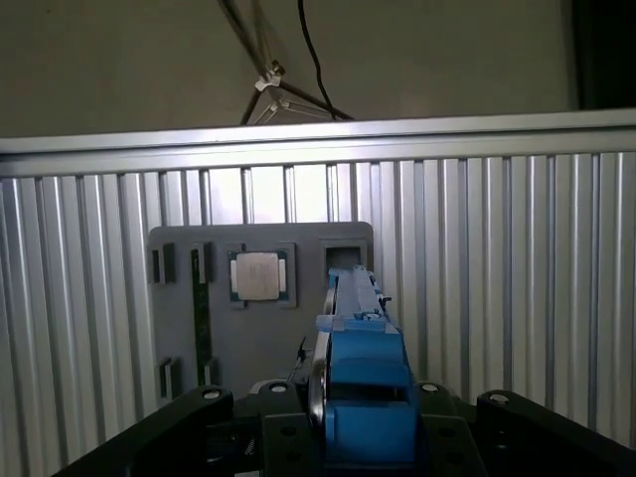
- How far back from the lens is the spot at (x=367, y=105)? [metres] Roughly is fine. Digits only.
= 1.13
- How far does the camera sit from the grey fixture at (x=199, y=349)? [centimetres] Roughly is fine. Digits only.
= 34
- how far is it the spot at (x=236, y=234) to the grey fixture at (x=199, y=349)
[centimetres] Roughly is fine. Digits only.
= 11
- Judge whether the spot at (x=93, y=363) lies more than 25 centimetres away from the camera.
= Yes.
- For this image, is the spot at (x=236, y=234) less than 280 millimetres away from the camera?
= No.
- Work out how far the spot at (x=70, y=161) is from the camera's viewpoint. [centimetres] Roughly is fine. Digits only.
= 36
